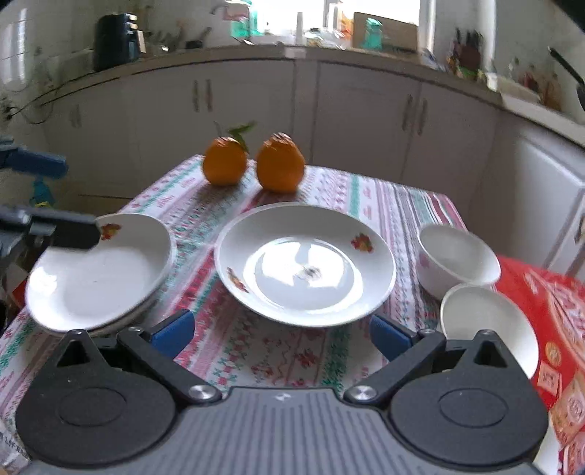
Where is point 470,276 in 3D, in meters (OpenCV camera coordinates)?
(0.227, 0.031, 0.274)

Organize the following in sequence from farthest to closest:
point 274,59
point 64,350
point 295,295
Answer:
point 274,59
point 295,295
point 64,350

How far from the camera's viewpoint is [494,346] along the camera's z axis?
6.9 centimetres

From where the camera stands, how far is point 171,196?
0.42 metres

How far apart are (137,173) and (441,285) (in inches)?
56.17

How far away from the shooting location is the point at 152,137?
109.6 cm

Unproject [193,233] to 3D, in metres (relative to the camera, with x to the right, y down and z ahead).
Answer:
(-0.117, -0.023, 0.339)

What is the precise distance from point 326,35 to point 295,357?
1166 millimetres

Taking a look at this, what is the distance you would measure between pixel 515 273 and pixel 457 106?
79.5cm

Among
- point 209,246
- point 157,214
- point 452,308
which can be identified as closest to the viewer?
point 452,308

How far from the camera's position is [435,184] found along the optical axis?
3.264ft

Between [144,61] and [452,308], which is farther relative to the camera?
[144,61]

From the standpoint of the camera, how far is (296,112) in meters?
0.94

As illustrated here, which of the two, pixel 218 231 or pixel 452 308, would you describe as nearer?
pixel 452 308

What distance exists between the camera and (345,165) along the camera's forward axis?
3.423 ft

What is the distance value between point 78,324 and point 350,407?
264mm

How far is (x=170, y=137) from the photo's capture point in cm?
108.7

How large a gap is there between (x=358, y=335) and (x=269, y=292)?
9.7 centimetres

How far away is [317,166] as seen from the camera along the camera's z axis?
42.00 inches

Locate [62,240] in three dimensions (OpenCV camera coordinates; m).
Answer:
(-0.111, -0.005, 0.103)

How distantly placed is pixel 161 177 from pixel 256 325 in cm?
123.1

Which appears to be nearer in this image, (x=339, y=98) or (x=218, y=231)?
(x=218, y=231)

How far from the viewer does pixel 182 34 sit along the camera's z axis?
1.13 metres
